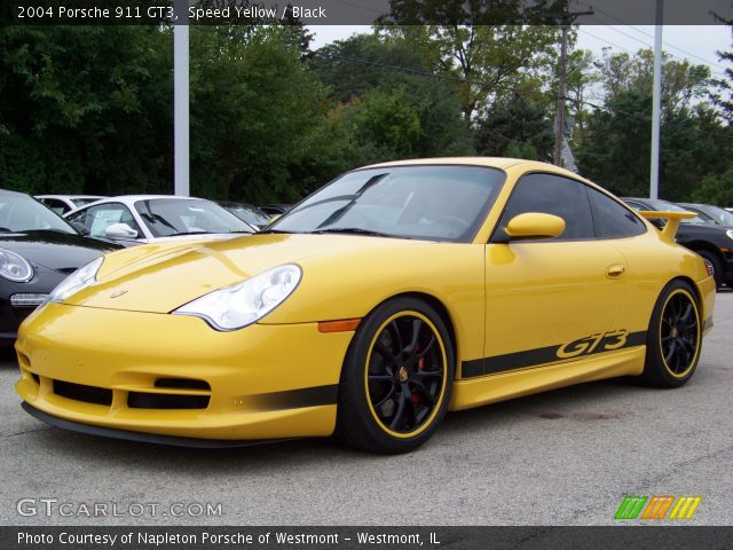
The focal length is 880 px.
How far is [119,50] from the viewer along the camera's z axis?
19516 millimetres

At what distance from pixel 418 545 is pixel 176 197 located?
23.0 ft

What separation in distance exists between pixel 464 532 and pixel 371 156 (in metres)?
32.0

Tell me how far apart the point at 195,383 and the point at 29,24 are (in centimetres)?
1639

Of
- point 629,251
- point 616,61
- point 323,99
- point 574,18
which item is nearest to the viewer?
point 629,251

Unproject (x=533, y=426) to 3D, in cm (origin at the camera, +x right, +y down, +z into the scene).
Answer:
(84, 77, 446)

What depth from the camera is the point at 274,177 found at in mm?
26938

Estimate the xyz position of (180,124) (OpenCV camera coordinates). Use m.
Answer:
(-2.89, -2.34, 13.68)

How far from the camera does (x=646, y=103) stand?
4884cm

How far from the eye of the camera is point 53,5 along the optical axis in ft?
58.7

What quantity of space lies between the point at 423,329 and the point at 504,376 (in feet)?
2.16

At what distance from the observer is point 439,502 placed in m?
3.22

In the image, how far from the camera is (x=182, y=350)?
11.2 feet

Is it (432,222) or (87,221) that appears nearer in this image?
(432,222)

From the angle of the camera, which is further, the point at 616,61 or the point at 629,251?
the point at 616,61

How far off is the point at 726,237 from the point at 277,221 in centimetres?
1111

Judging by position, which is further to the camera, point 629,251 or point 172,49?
point 172,49

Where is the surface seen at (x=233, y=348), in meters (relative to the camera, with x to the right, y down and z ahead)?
(-0.52, 0.29, 3.42)

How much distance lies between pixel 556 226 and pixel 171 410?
2064 millimetres

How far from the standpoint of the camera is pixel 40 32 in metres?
17.6

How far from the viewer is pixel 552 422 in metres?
4.58

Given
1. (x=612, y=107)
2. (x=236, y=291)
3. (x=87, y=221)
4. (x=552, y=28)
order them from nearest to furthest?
(x=236, y=291), (x=87, y=221), (x=612, y=107), (x=552, y=28)

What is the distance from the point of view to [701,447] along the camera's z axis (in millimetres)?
4102
